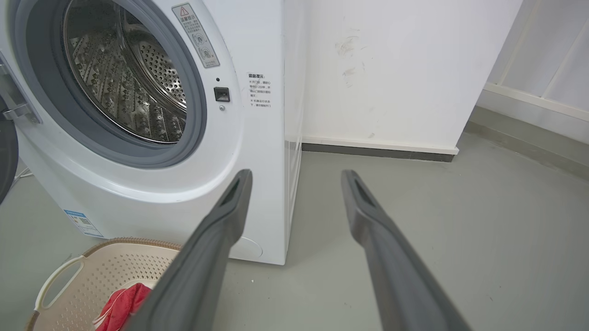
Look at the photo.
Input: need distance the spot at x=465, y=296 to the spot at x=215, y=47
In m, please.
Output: 0.776 metres
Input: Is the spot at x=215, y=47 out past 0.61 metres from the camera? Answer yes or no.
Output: no
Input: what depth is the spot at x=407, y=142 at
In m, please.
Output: 0.981 metres
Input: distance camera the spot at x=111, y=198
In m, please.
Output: 0.516 metres
